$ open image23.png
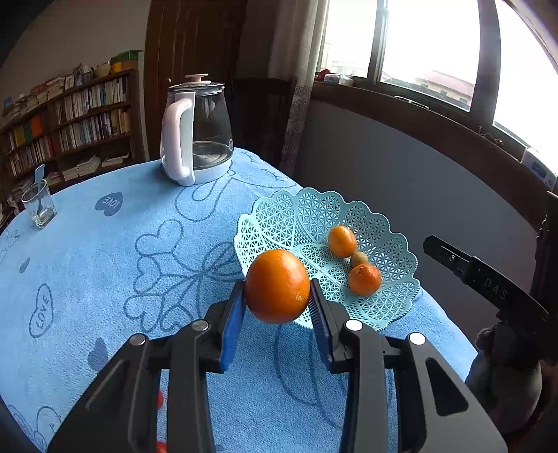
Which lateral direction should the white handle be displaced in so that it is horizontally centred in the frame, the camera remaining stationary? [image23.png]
right

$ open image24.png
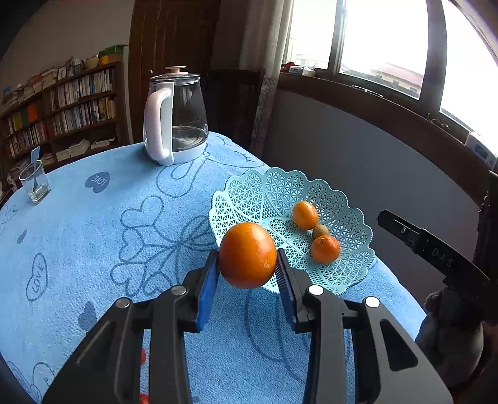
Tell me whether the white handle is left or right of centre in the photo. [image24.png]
left

